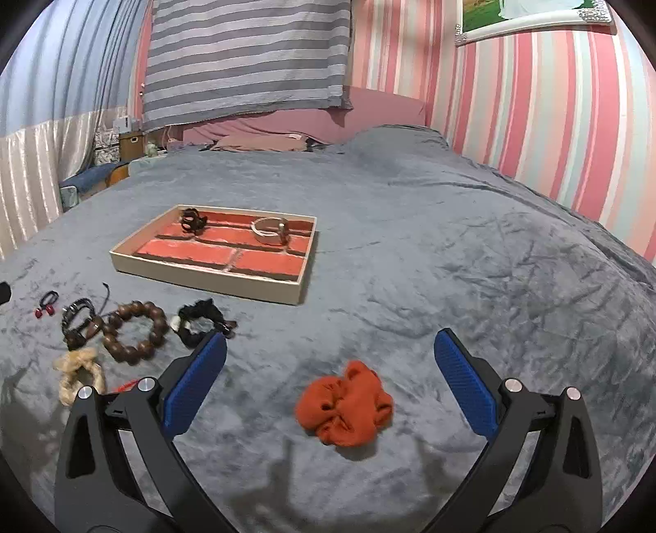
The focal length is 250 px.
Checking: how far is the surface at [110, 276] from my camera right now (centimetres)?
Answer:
around 31.0 cm
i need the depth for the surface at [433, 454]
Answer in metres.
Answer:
around 0.159 m
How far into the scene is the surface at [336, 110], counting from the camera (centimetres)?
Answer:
around 172.3 cm
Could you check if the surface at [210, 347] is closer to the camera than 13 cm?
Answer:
yes
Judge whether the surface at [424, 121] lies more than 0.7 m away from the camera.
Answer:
yes
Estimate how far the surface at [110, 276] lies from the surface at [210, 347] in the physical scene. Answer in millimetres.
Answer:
around 384 mm
